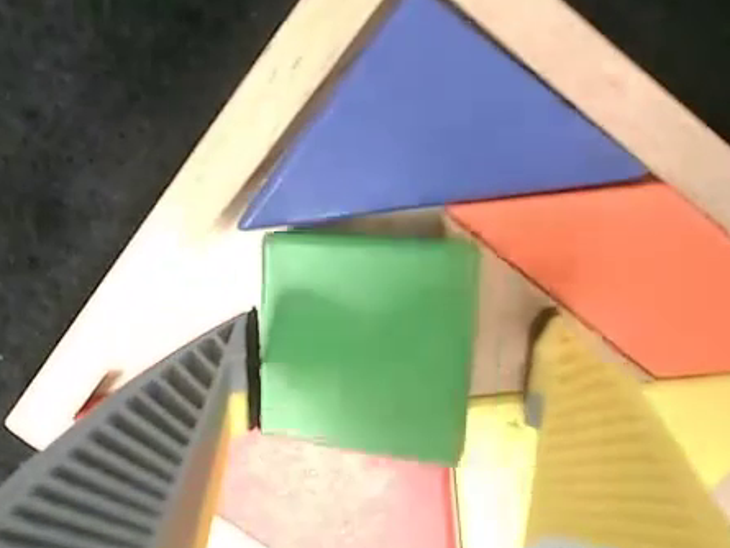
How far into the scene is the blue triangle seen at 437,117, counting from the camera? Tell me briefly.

13 centimetres or so.

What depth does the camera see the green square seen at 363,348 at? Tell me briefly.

Approximately 14 centimetres.

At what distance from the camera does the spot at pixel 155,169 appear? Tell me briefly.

About 14 centimetres from the camera.

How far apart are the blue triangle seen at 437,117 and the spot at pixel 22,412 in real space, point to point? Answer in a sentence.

That's roughly 11 centimetres.

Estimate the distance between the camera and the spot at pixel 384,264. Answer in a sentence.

That's 13 centimetres.

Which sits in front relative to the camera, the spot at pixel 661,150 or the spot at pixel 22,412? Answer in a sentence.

I'd say the spot at pixel 661,150.

